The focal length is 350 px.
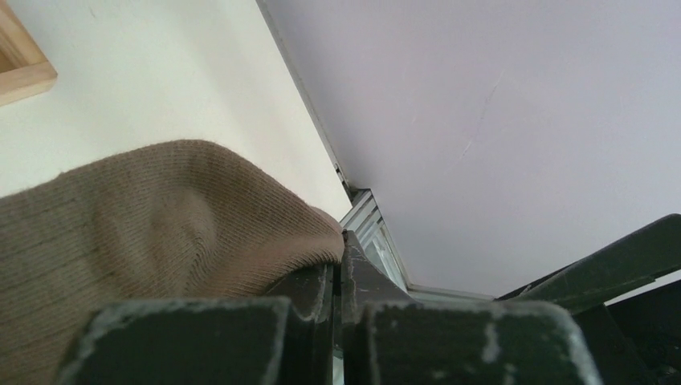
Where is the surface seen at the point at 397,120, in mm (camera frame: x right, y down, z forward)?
(99, -131, 615)

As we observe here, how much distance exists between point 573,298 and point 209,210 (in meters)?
0.162

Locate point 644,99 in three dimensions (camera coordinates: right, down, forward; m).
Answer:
(0.365, -0.115, 0.413)

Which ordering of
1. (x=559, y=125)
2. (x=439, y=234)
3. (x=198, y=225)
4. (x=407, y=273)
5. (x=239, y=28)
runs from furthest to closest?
1. (x=407, y=273)
2. (x=439, y=234)
3. (x=239, y=28)
4. (x=559, y=125)
5. (x=198, y=225)

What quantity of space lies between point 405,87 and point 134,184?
0.513 m

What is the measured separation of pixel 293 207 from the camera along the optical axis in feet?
0.403

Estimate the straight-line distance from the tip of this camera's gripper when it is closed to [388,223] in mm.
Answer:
644

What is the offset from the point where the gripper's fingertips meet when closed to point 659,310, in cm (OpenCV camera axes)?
(15.8, 4.0, 2.0)

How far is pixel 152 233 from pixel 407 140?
550mm

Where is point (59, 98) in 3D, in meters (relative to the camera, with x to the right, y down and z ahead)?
(-0.301, -0.102, 0.362)

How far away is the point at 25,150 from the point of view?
34.0 cm

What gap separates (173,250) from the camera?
0.127 meters

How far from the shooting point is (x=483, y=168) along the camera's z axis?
58.1 cm

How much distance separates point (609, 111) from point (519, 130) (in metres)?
0.108

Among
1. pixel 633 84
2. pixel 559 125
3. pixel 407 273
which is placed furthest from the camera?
pixel 407 273

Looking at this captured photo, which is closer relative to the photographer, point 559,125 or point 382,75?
point 559,125

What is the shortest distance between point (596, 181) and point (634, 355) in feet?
1.371

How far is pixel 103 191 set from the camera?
0.386 ft

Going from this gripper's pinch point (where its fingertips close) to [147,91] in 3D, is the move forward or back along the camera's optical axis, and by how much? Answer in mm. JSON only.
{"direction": "forward", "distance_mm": 279}

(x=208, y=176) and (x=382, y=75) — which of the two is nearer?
(x=208, y=176)

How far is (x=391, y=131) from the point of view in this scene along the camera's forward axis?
636mm

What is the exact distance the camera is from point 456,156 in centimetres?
59.5

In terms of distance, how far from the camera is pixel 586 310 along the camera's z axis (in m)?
0.176

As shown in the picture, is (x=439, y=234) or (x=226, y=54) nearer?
(x=226, y=54)

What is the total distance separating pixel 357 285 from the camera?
0.084 meters

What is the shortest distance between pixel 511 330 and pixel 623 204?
23.81 inches

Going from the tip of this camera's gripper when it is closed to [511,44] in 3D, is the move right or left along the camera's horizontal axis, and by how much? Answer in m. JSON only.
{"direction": "right", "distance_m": 0.227}
